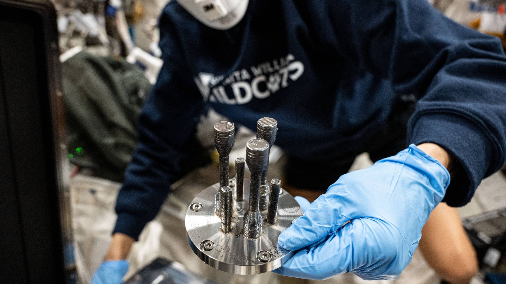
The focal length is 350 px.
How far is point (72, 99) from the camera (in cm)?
89.7
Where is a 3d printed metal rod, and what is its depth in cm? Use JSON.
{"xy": [254, 186], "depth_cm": 26.1}
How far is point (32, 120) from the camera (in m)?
0.362
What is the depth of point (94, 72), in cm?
94.6
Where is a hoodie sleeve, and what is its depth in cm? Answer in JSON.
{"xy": [161, 138], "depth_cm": 74.3}
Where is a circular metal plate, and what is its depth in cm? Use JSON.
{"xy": [234, 241], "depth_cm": 28.0}
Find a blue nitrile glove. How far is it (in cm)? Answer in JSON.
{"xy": [371, 217], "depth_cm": 31.1}
